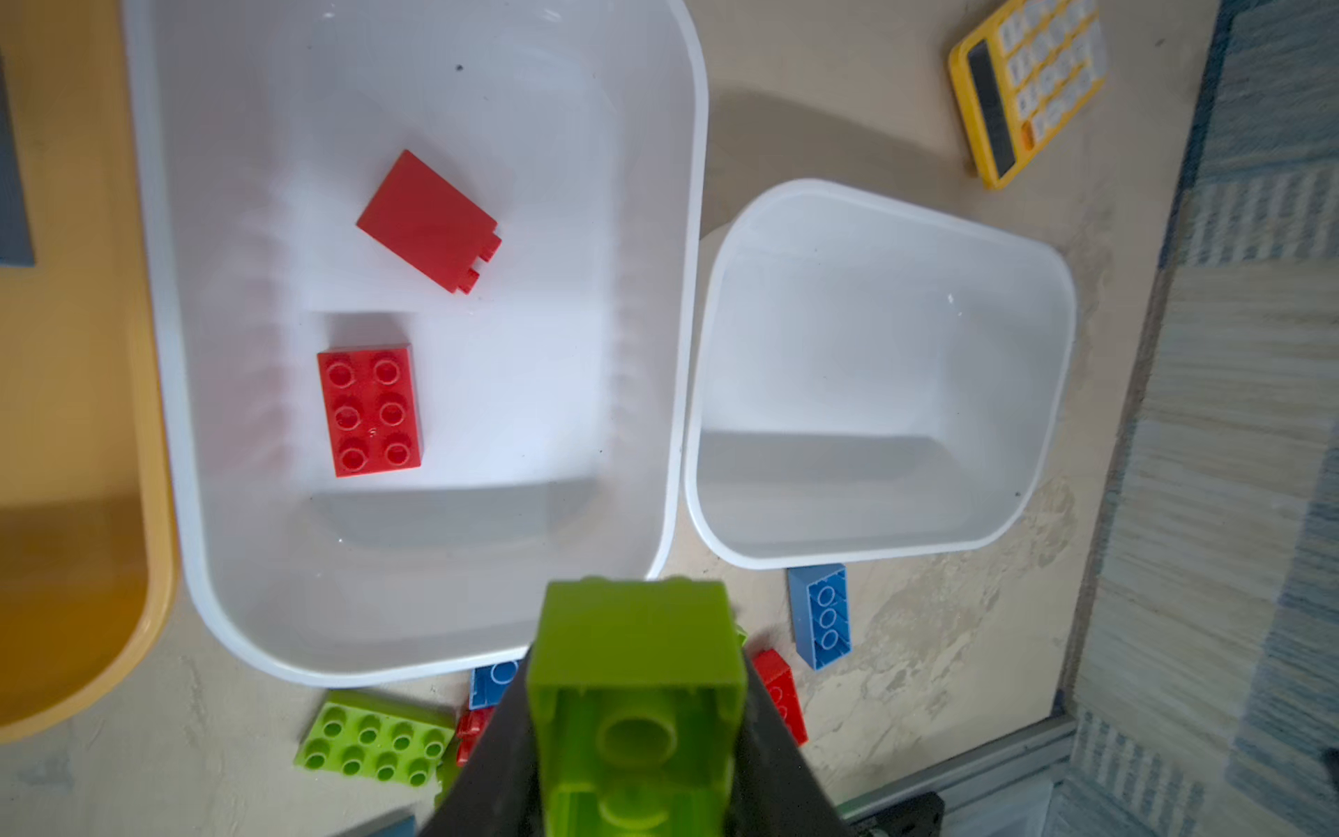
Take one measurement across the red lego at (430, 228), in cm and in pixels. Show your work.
True span ≈ 3.1 cm
Opposite edges: (407, 261), (458, 191)
Apparent span = √((458 − 407)² + (261 − 191)²) = 87 px
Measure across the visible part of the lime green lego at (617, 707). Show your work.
True span ≈ 3.0 cm
Opposite edges: (530, 707), (743, 707)
Apparent span = 743 − 530 = 213 px
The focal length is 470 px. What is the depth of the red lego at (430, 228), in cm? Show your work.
Depth = focal length × true span ÷ apparent span = 470 × 3.1 ÷ 87 = 16.7 cm
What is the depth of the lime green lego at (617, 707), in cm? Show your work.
Depth = focal length × true span ÷ apparent span = 470 × 3.0 ÷ 213 = 6.6 cm
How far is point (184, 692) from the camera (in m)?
0.205
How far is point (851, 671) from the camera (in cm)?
36.0
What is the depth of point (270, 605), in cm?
16.2
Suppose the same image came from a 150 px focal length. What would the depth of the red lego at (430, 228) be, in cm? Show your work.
Depth = focal length × true span ÷ apparent span = 150 × 3.1 ÷ 87 = 5.3 cm
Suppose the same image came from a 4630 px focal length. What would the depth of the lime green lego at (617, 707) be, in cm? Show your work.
Depth = focal length × true span ÷ apparent span = 4630 × 3.0 ÷ 213 = 65.2 cm
